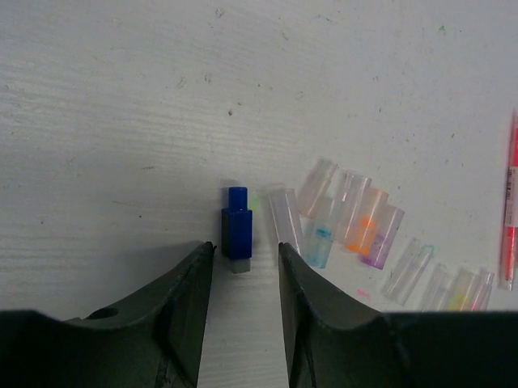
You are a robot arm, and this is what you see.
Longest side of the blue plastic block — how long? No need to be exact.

3 centimeters

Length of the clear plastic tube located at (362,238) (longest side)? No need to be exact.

4 centimeters

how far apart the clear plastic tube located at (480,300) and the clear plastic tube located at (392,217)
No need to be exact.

12 centimeters

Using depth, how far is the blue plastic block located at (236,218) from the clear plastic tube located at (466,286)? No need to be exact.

20 centimeters

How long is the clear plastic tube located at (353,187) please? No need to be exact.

4 centimeters

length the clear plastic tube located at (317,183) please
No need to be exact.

3 centimeters

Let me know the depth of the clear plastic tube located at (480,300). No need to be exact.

25 centimeters

